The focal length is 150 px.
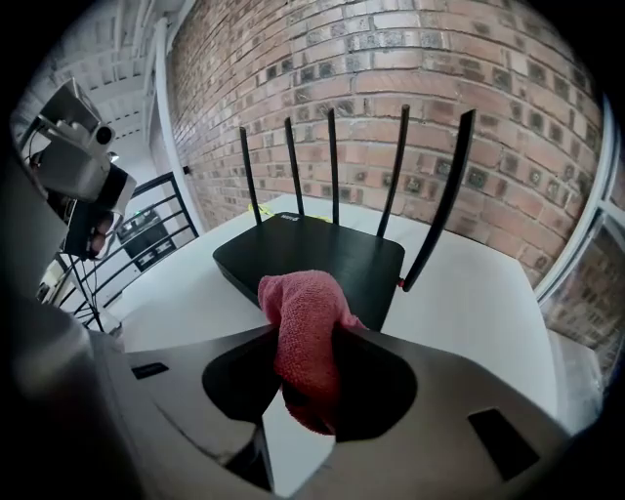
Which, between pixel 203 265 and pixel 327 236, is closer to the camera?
pixel 327 236

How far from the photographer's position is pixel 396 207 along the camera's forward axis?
37.0 cm

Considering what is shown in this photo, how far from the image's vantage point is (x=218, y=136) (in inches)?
25.03

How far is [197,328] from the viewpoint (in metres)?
0.161

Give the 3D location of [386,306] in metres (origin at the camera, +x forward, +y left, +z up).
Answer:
(0.131, -0.073, -0.056)

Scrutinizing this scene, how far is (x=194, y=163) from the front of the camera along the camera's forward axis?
3.290 feet

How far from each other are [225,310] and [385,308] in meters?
0.207

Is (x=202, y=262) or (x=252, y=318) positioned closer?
(x=252, y=318)

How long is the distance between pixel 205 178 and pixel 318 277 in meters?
1.404

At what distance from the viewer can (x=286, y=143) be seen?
451 millimetres

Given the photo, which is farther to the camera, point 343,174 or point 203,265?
point 343,174

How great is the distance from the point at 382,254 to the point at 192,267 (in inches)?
14.01

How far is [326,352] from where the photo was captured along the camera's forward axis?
0.250 feet

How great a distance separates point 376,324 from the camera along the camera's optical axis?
4.63 inches

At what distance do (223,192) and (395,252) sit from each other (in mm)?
1134

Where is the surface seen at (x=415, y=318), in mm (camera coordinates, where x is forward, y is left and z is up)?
(159, -134, -90)

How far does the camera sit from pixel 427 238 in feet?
0.426

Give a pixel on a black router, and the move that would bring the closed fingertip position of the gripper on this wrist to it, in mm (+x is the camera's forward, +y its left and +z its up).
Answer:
(311, 256), offset (90, -5, 44)

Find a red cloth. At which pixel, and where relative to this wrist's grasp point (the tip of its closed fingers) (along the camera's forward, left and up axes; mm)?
(303, 343), offset (-32, -2, 1)
